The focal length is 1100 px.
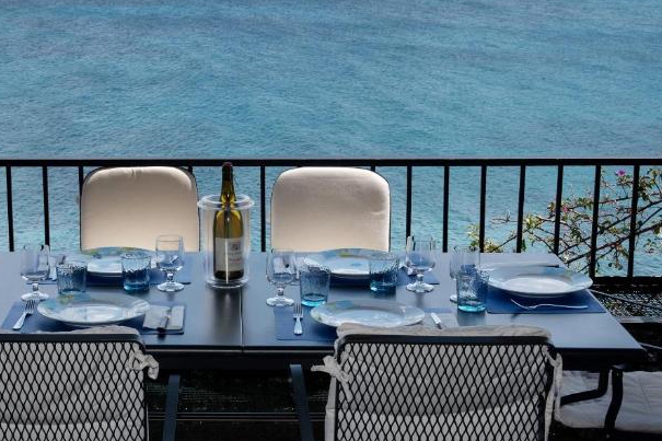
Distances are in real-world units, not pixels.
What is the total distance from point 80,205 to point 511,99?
23.7 meters

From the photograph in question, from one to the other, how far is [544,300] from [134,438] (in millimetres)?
1163

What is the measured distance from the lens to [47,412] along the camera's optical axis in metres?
1.97

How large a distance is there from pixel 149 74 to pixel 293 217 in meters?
24.8

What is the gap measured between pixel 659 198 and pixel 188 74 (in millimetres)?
22676

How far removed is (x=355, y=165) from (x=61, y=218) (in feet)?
38.6

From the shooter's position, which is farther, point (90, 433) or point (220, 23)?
point (220, 23)

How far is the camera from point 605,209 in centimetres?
899

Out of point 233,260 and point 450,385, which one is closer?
point 450,385

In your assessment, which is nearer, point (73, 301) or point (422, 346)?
point (422, 346)

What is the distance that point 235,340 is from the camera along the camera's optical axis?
7.84 ft

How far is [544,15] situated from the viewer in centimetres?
3605

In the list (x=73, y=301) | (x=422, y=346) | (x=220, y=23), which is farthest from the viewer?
(x=220, y=23)

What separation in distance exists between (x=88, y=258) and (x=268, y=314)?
0.65m

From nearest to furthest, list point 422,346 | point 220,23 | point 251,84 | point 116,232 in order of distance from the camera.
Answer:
point 422,346, point 116,232, point 251,84, point 220,23

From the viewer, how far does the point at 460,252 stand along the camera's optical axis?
2806 millimetres

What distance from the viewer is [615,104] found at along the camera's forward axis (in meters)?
26.4

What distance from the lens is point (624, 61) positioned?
30460mm

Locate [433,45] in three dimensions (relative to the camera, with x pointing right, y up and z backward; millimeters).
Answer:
(2986, 5095, -31957)

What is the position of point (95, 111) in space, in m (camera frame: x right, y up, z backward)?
(-5.39, 2.50, -24.71)

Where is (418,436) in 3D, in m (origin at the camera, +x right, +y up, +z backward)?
(0.16, -0.39, -2.04)

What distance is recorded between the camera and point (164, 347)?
2344 mm

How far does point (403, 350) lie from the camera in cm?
194
